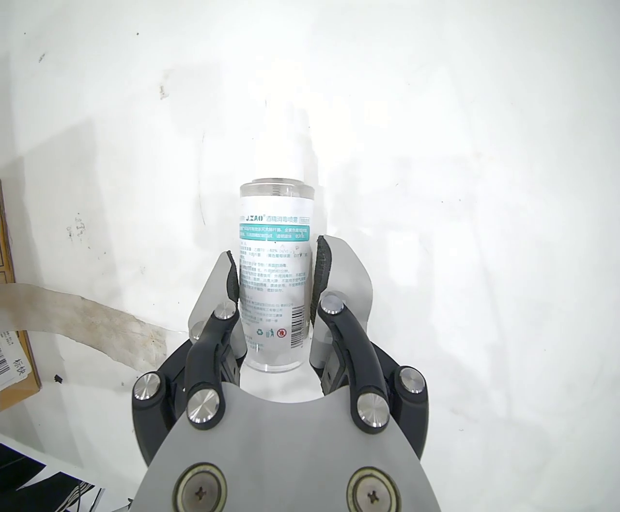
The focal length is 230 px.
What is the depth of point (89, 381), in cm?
20.6
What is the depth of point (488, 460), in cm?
13.1
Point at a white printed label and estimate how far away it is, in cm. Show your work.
Pixel: (274, 226)
Edges: (272, 350), (276, 196)
Size in the image = √((276 - 272)² + (350 - 196)²) = 154 px
True size ≈ 6.5 cm
Depth = focal length · true size / size in the image = 230 · 6.5 / 154 = 9.7 cm
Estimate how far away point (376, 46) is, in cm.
12.6
